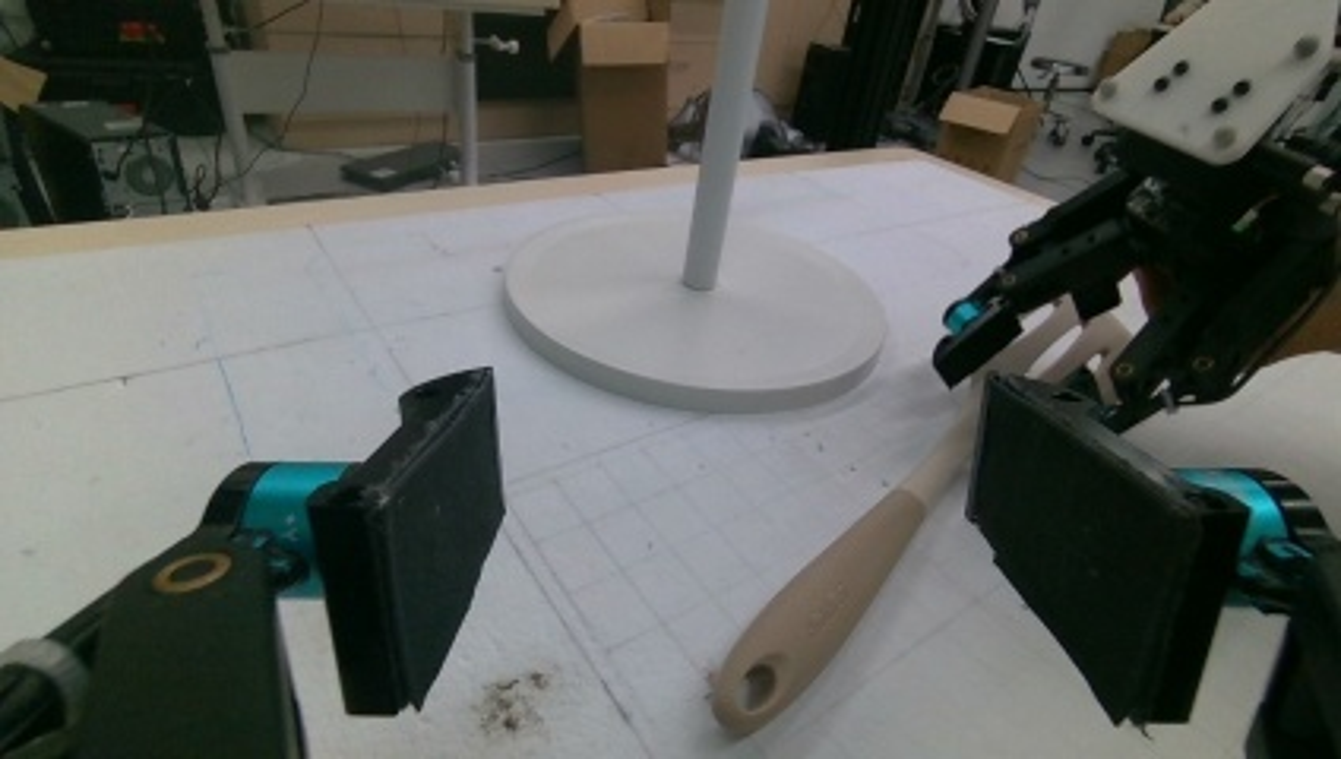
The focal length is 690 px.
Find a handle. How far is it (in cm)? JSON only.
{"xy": [789, 643], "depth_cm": 19.2}
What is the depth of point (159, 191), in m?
1.44
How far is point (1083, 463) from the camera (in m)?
0.08
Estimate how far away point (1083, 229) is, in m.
0.28
